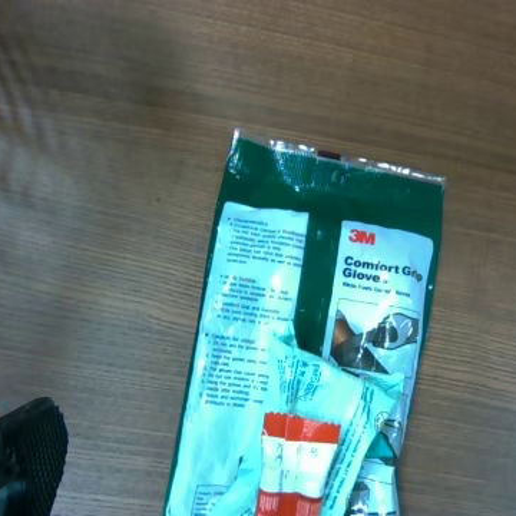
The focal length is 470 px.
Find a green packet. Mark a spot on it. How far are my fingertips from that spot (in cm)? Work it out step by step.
Where the fingertips would meet: at (308, 424), depth: about 9.5 cm
Green packet: at (324, 251), depth: about 27.3 cm
Ahead = object depth - fingertip depth = 27.3 - 9.5 = 17.8 cm
Right of the fingertips: about 0.8 cm
Down from the fingertips: about -3.9 cm
Total distance = sqrt(ahead^2 + right^2 + down^2) = sqrt(17.8^2 + 0.8^2 + (-3.9)^2) = 18.2 cm
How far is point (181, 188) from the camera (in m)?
0.282
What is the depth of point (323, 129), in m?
0.301
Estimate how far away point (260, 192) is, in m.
0.280
